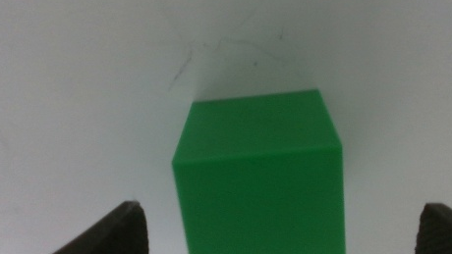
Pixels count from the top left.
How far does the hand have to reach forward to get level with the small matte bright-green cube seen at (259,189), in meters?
0.010 meters.
